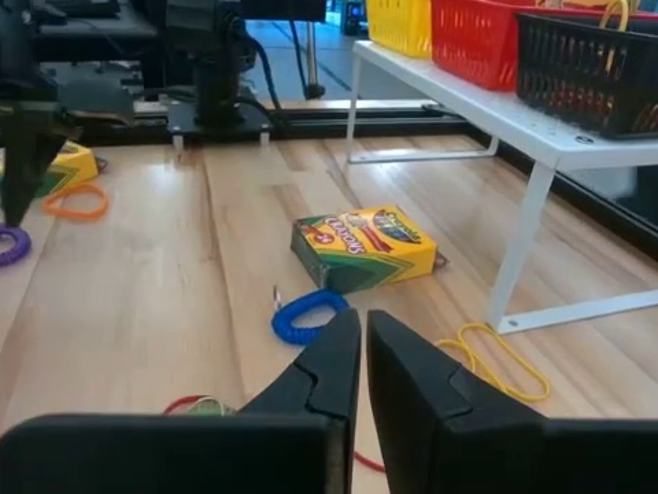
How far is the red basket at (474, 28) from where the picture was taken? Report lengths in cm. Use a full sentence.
The distance from the camera to the red basket at (474, 28) is 32.8 cm.
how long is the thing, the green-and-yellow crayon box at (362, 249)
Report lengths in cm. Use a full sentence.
Physically, the green-and-yellow crayon box at (362, 249) is about 10.6 cm in length.
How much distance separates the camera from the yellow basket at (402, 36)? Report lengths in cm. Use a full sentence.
In camera coordinates, the yellow basket at (402, 36) has a depth of 42.2 cm.
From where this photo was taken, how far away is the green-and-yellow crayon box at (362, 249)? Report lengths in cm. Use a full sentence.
The distance from the camera to the green-and-yellow crayon box at (362, 249) is 33.9 cm.
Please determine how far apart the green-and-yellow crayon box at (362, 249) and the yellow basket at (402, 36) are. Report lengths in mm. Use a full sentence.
The 3D distance between the green-and-yellow crayon box at (362, 249) and the yellow basket at (402, 36) comes to 224 mm.
